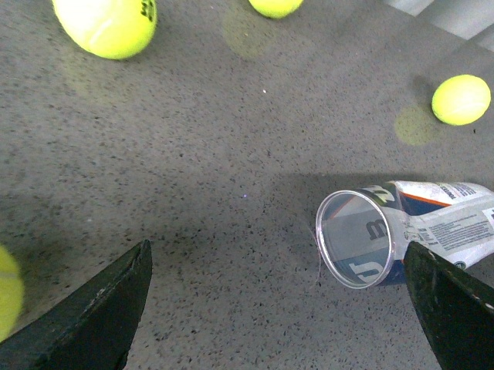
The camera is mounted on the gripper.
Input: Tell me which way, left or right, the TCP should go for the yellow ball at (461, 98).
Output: right
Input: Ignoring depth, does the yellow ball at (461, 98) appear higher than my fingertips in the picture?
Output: yes
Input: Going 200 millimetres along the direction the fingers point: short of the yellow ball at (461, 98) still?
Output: yes
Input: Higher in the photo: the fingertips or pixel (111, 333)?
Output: the fingertips
